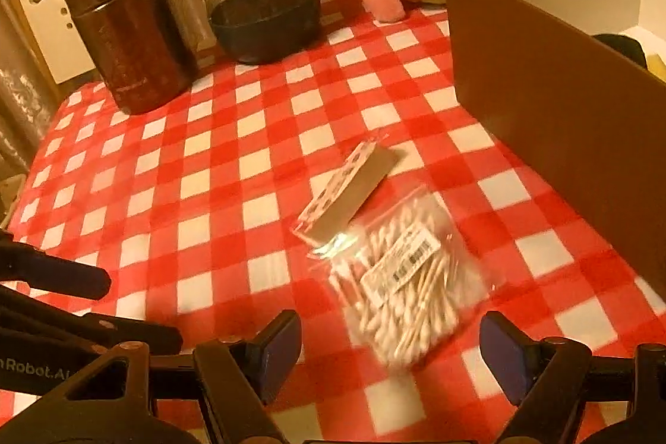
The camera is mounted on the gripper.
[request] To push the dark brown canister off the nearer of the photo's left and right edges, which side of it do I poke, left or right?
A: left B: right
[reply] B: right
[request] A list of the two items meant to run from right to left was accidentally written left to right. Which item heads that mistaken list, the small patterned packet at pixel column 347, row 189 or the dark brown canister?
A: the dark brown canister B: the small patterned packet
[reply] A: the dark brown canister
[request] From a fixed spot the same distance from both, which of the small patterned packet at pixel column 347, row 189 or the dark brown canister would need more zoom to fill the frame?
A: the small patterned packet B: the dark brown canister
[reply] A: the small patterned packet
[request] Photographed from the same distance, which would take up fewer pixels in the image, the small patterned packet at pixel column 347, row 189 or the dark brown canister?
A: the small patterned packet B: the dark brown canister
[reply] A: the small patterned packet
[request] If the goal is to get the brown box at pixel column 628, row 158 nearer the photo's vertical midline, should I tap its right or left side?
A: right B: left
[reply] A: right
